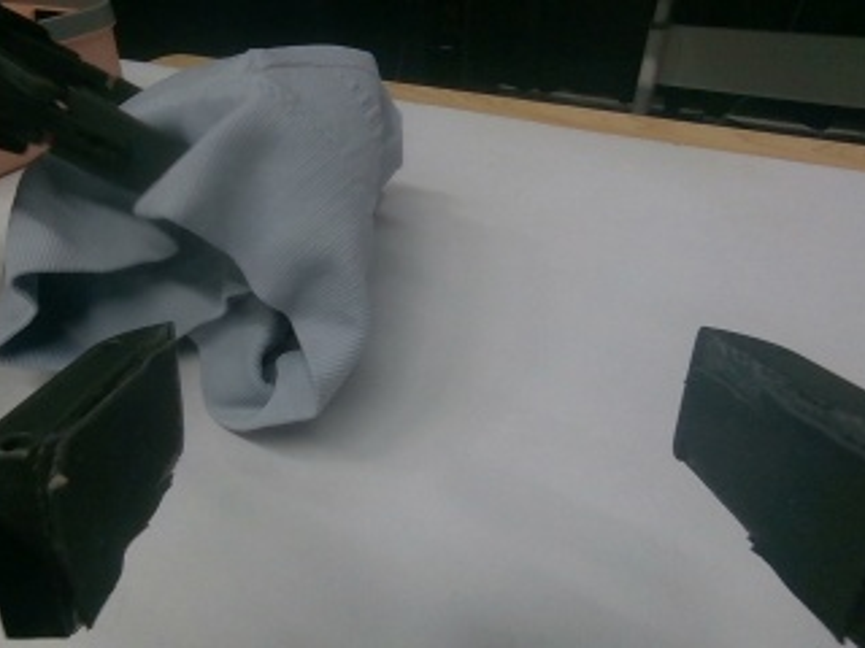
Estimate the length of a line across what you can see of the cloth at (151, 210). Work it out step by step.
Physical span ≈ 13.3 cm
Edge pixels: (20, 184), (370, 255)
Span in the image = √((370 − 20)² + (255 − 184)²) = 357 px
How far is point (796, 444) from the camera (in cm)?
7.0
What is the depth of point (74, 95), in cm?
19.0
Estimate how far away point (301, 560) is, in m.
0.181
